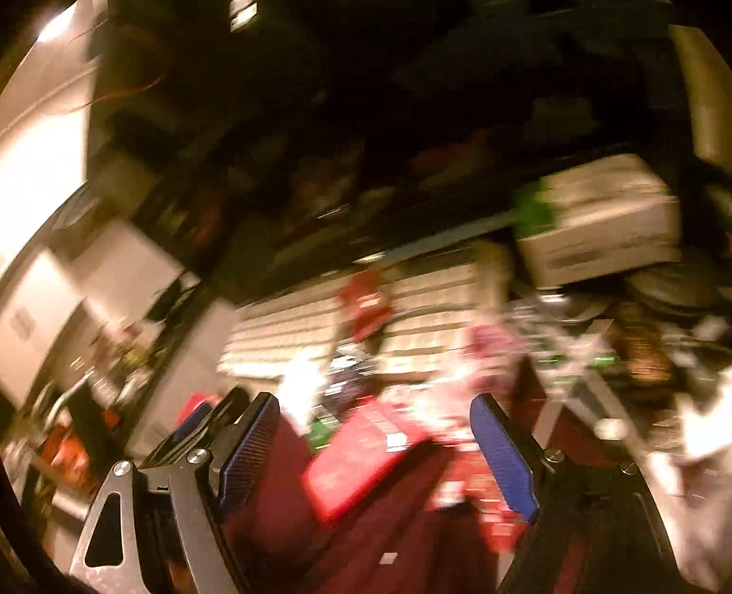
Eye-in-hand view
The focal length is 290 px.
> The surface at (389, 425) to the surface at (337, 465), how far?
5 centimetres
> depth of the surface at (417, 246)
28 centimetres
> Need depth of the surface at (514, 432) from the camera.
8 centimetres
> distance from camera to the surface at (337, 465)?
19 centimetres
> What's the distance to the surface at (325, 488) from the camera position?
18 centimetres
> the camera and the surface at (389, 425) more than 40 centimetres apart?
no
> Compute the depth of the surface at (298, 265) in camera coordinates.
37 centimetres
